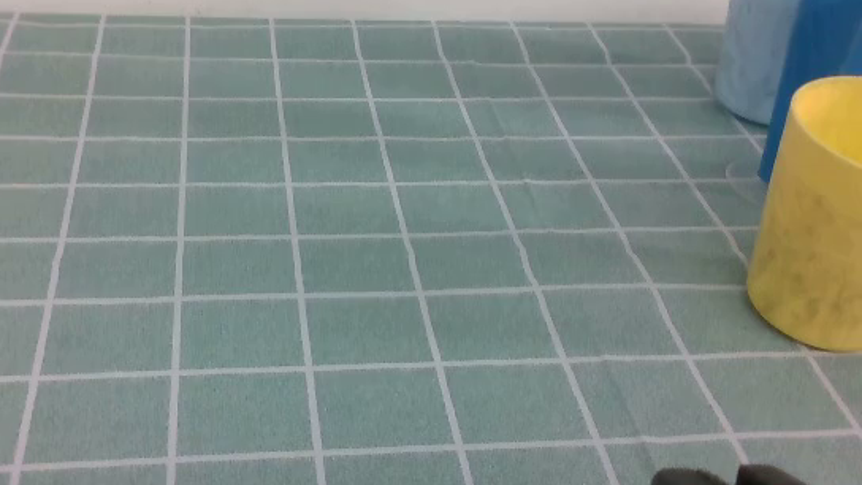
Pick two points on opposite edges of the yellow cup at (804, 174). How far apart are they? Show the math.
Actual size ≈ 10.5 cm
Endpoints: (804, 84), (804, 343)
Size in pixels = 343 - 84 = 259 px
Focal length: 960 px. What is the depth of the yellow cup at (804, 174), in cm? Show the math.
Distance from the camera = focal length × actual size / size in pixels = 960 × 10.5 / 259 = 38.9 cm
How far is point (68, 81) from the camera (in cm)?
53.8
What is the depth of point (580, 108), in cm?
55.6
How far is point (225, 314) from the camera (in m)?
0.39
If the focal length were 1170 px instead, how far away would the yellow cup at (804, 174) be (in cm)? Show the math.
Distance from the camera = focal length × actual size / size in pixels = 1170 × 10.5 / 259 = 47.4 cm
